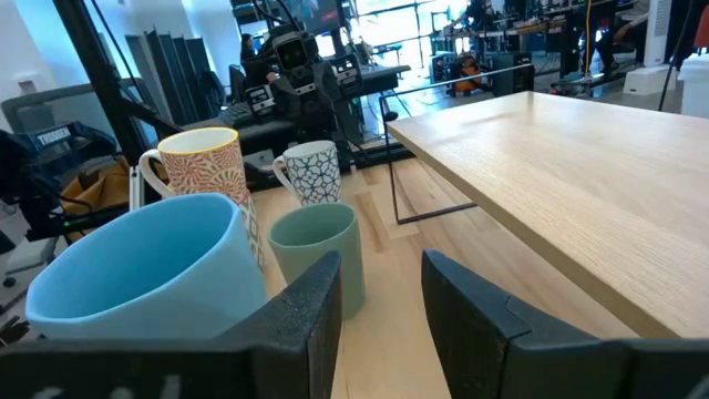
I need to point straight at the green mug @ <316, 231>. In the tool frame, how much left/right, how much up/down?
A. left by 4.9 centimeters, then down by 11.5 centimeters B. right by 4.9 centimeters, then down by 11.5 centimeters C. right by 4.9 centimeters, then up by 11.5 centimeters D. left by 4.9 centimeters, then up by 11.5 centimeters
A.
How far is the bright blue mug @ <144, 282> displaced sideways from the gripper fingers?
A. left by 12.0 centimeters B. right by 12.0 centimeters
A.
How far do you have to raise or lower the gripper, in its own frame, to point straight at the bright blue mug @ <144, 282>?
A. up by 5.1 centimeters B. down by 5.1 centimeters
B.
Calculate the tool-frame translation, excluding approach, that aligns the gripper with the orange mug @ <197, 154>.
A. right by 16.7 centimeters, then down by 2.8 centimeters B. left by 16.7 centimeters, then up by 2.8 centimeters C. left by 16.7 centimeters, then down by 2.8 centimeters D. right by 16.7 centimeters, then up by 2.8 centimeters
C.
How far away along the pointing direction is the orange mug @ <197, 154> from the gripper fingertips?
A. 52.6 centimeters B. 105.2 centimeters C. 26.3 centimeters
C.
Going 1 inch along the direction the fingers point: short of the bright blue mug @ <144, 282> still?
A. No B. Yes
B.
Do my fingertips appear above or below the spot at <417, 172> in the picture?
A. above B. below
B.
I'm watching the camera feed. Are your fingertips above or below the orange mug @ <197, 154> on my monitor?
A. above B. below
B.
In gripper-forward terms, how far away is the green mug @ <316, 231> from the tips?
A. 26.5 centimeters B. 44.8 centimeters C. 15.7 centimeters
A.
